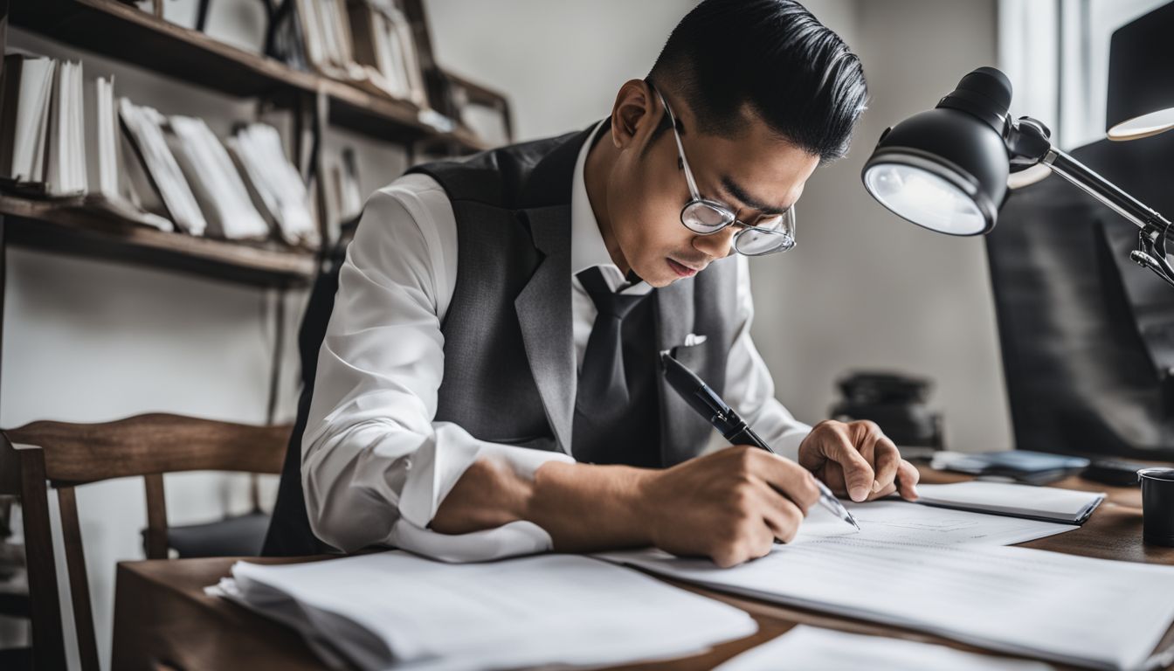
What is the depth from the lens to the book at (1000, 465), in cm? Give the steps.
Edges: (932, 456), (1079, 473)
Physical size across the line of sight ≈ 26.2 cm
Apparent size = √((1079 − 932)² + (473 − 456)²) = 148 px
Focal length ≈ 780 px
Depth = focal length × physical size ÷ apparent size = 780 × 26.2 ÷ 148 = 138.1 cm
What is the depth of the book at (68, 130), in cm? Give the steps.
Edges: (65, 60), (65, 199)
Physical size across the line of sight ≈ 26.4 cm
Apparent size = 199 − 60 = 139 px
Depth = focal length × physical size ÷ apparent size = 780 × 26.4 ÷ 139 = 148.1 cm
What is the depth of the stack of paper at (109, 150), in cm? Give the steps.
Edges: (98, 76), (160, 231)
Physical size across the line of sight ≈ 32.9 cm
Apparent size = √((160 − 98)² + (231 − 76)²) = 167 px
Depth = focal length × physical size ÷ apparent size = 780 × 32.9 ÷ 167 = 153.7 cm
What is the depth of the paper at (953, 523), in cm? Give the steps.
Edges: (803, 519), (1077, 527)
Physical size across the line of sight ≈ 31.5 cm
Apparent size = √((1077 − 803)² + (527 − 519)²) = 274 px
Depth = focal length × physical size ÷ apparent size = 780 × 31.5 ÷ 274 = 89.7 cm
